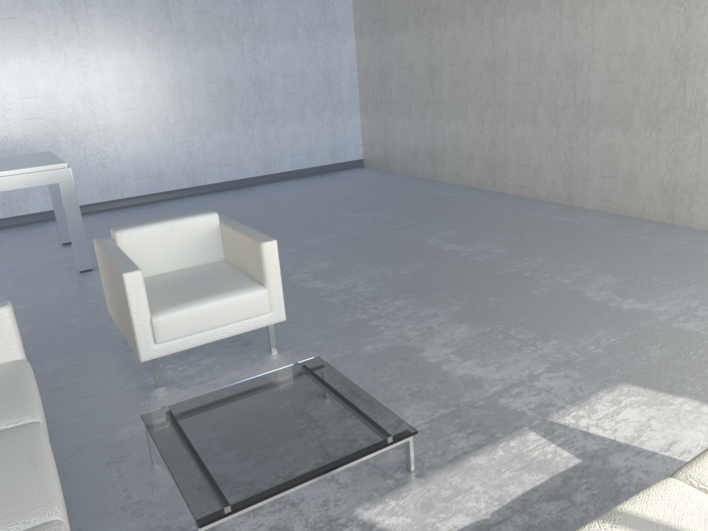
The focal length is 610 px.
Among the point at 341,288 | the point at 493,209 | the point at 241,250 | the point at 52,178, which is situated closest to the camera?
the point at 241,250

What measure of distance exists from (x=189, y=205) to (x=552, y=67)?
4.13 m

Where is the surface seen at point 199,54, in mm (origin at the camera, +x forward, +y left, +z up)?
(7192, 1813, 2478)

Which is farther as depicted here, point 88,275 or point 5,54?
point 5,54

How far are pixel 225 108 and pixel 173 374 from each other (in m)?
5.13

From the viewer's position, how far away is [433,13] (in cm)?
673

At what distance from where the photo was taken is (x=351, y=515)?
2.00 m

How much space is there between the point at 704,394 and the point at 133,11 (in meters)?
6.61

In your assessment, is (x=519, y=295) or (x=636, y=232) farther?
(x=636, y=232)

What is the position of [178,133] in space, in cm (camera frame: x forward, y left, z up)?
(728, 209, 156)

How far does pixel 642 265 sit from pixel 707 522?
2948 mm

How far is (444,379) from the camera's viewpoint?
2795mm

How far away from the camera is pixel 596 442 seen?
227 centimetres

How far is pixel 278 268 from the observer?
3091 millimetres

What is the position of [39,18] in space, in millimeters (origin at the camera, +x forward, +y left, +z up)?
(6292, 3225, 2537)

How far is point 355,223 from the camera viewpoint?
565 centimetres

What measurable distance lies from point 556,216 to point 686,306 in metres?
2.13

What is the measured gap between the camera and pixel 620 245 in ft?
14.7

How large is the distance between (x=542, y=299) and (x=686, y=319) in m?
0.75

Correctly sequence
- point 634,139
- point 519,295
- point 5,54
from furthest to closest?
point 5,54, point 634,139, point 519,295

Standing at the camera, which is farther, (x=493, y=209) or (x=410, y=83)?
(x=410, y=83)

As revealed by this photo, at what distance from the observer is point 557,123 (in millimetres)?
5626

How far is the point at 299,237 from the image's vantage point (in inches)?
210
